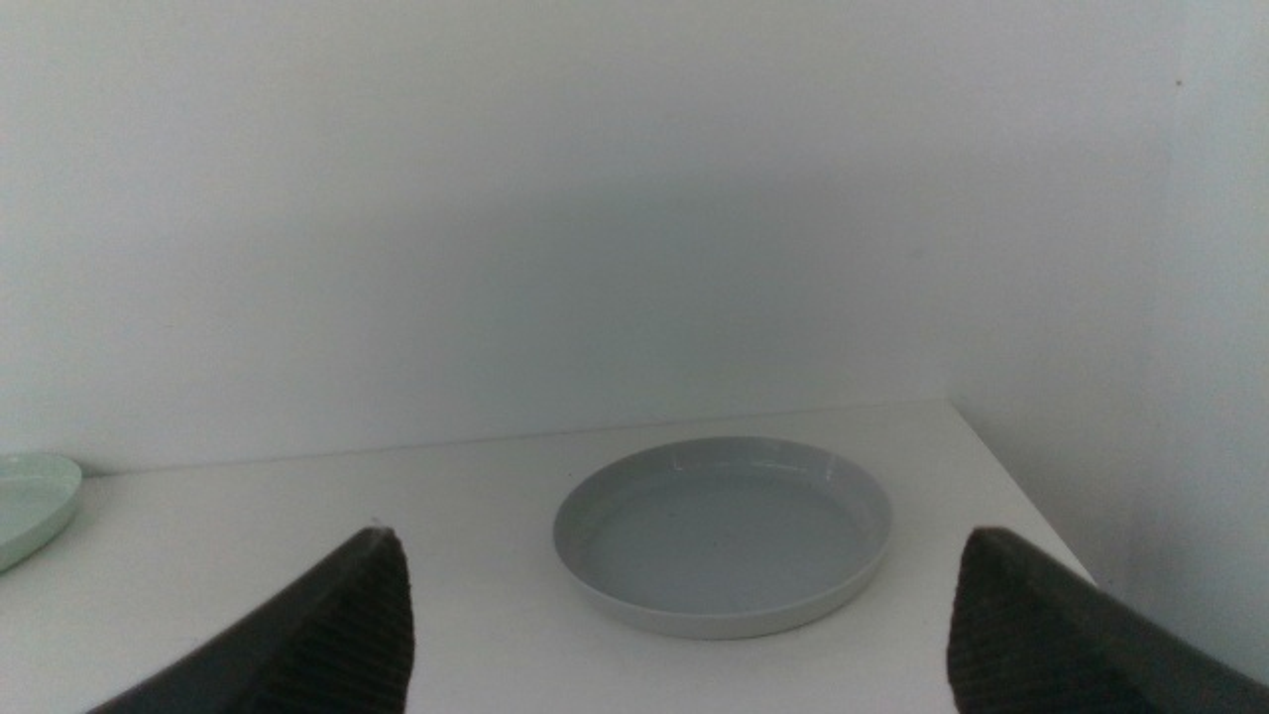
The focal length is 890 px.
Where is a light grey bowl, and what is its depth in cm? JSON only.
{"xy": [724, 530], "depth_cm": 51.1}
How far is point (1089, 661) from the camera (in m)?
0.087
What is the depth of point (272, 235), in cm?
61.0
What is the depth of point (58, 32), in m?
0.565
